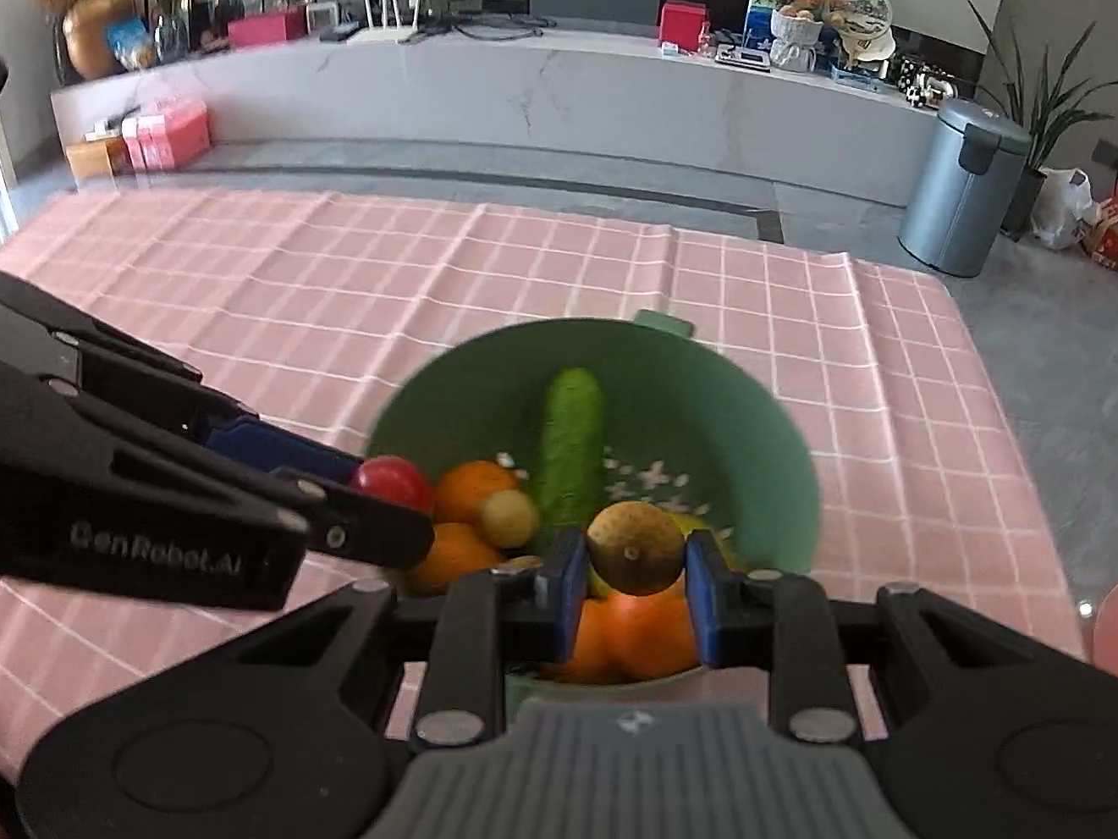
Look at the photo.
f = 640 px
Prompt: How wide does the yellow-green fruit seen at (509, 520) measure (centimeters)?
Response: 2.5cm

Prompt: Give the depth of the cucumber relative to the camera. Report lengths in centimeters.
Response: 27.6cm

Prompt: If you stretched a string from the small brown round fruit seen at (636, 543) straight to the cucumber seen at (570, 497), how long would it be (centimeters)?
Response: 14.6cm

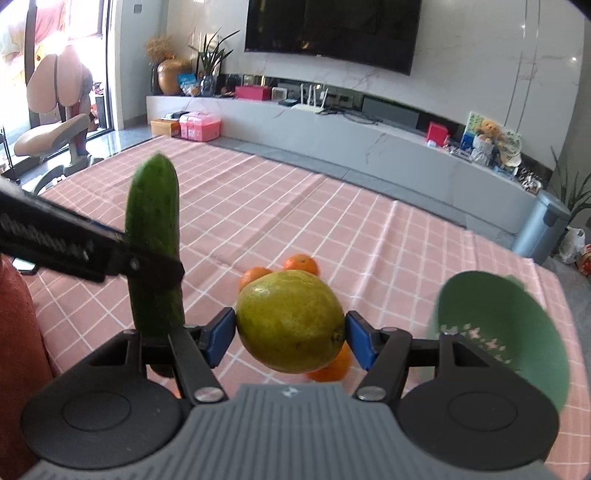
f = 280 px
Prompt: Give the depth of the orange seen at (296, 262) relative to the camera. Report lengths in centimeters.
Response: 31.2cm

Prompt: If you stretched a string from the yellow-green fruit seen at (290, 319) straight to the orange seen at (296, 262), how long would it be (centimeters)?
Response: 19.7cm

